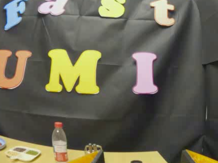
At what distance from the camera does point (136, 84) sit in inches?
40.46

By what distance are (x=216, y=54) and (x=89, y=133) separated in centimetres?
99.9

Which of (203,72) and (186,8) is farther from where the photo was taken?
(186,8)

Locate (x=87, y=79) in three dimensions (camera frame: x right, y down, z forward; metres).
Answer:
(-0.138, -0.016, 1.044)

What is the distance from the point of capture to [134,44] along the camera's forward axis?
3.520ft

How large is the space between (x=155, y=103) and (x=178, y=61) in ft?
1.196

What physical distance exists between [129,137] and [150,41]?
2.518 feet

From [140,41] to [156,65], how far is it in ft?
0.754

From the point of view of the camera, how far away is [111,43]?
1.077 metres

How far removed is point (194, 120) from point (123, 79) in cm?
57.1

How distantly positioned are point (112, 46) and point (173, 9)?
60.2 centimetres

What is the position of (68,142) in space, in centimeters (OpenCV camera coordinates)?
(-29.0, 45.2, 97.2)

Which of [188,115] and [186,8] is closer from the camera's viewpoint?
[188,115]

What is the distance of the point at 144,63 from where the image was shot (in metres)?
1.041

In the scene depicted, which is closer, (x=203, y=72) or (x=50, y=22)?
(x=203, y=72)

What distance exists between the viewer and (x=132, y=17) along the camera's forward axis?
1098mm

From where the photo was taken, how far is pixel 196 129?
921mm

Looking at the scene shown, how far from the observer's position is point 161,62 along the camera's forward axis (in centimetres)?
102.8

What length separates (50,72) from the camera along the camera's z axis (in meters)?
1.038

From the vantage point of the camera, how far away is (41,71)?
40.69 inches

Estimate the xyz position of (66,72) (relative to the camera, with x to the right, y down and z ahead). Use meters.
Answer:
(-0.281, -0.064, 1.043)
